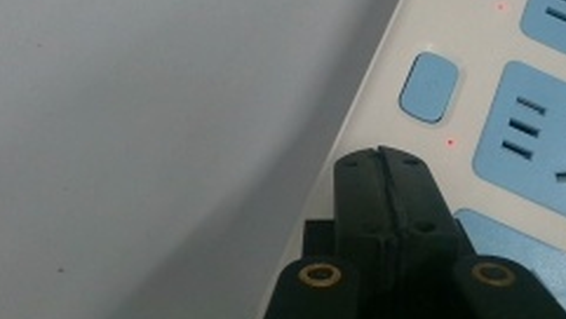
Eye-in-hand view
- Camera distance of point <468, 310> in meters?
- 0.061 m
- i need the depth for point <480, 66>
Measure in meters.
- 0.127 m
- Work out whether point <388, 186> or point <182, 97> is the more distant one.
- Point <182, 97>
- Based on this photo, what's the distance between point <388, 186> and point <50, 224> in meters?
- 0.097 m
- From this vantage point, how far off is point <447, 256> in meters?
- 0.073 m
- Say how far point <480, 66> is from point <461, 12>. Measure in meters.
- 0.016 m
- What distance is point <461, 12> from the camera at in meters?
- 0.132 m
